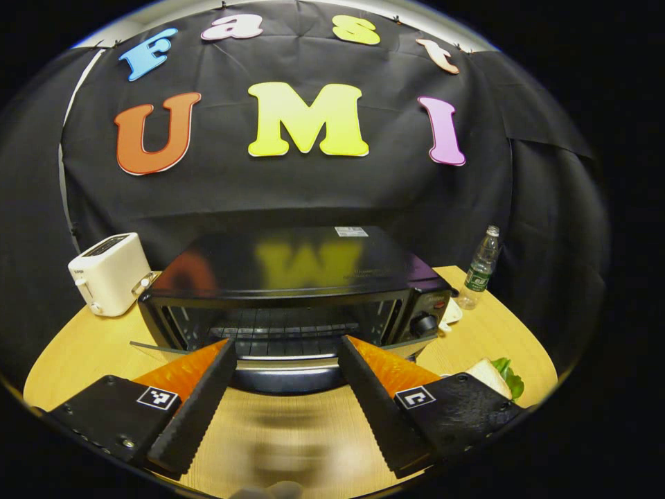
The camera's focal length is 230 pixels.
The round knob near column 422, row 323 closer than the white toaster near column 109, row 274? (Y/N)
Y

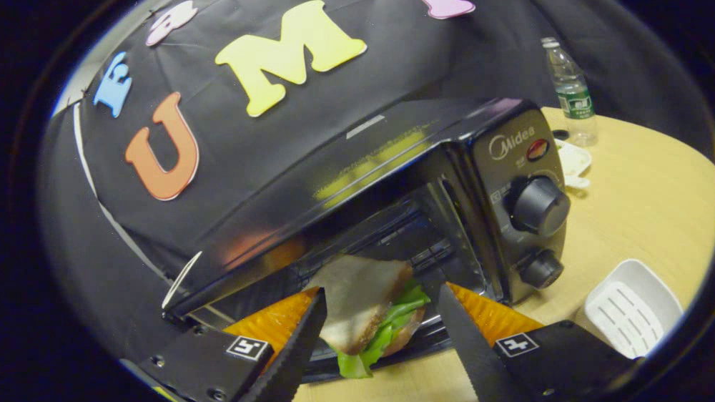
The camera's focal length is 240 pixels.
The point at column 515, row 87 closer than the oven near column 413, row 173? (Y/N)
N

